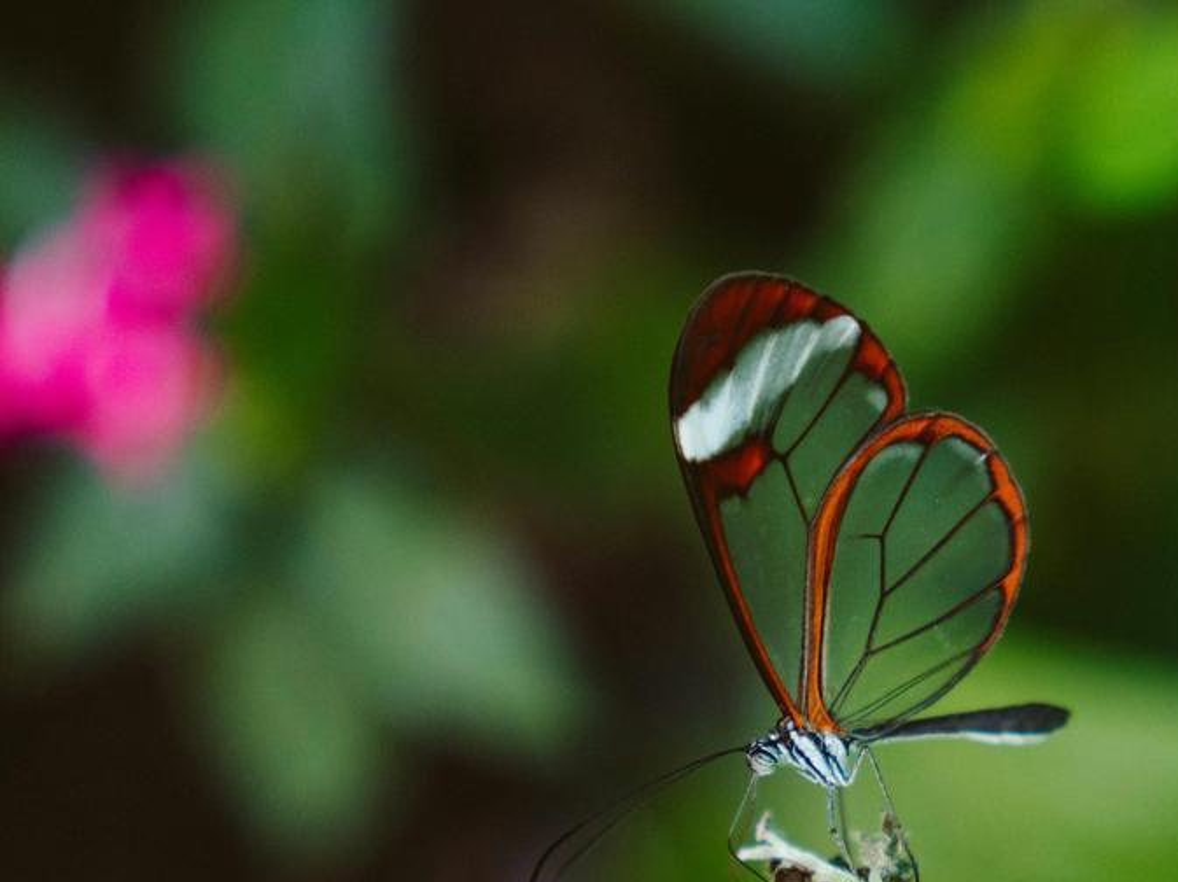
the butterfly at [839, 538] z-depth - 20 cm
